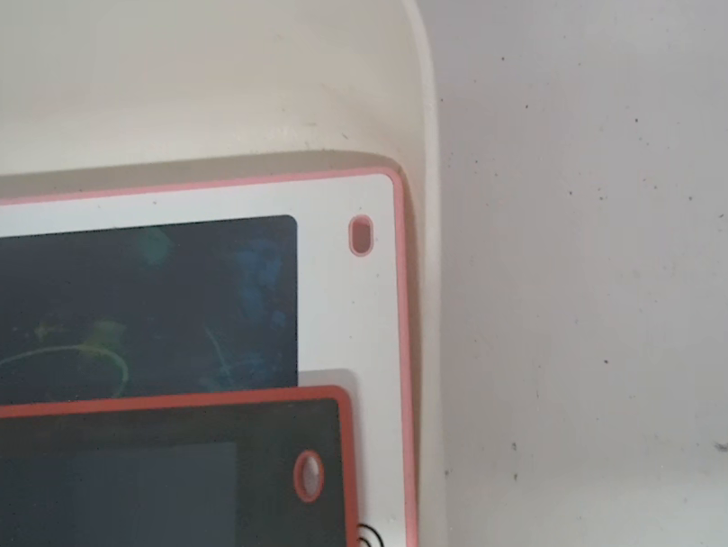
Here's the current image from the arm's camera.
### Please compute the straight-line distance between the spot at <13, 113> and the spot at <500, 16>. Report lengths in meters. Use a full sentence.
In the real scene, the spot at <13, 113> and the spot at <500, 16> are separated by 0.155 m, point to point.

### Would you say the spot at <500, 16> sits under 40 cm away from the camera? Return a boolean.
true

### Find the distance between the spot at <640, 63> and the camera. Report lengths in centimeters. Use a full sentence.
Looking through the camera, the spot at <640, 63> is about 20.0 cm away.

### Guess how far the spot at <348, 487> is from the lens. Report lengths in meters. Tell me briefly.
The spot at <348, 487> is at a depth of 0.144 m.

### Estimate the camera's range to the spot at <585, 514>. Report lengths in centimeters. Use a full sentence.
The distance from the camera to the spot at <585, 514> is 16.3 cm.

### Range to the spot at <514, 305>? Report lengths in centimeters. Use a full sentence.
From the lens, the spot at <514, 305> is about 18.0 cm away.

